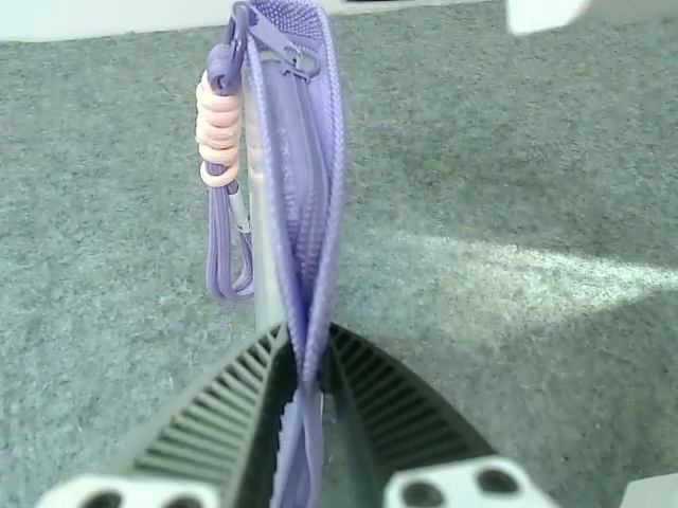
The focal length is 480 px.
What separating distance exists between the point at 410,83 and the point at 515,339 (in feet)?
0.889

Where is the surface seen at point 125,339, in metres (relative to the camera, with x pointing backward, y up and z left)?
(-0.301, -0.053, 0.133)

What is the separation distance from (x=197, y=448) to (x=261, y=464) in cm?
1.2

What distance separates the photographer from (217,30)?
1.578ft

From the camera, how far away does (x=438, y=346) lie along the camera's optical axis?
324 mm

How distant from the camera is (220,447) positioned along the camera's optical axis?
8.4cm

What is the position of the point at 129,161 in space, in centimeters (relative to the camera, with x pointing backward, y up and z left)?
(-37.8, 7.3, 16.3)

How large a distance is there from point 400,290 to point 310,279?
0.228 meters

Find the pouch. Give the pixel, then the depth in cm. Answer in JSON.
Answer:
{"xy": [301, 191], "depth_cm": 12.5}

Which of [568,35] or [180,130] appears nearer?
[180,130]

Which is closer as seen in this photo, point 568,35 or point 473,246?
point 473,246

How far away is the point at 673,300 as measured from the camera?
14.50 inches

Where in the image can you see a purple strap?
(222, 249)

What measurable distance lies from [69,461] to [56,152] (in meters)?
0.234

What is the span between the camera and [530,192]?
0.411 m

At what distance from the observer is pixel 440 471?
7.7 cm

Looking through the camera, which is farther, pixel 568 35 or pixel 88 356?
pixel 568 35

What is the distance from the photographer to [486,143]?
437 mm

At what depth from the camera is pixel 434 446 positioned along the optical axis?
85 millimetres
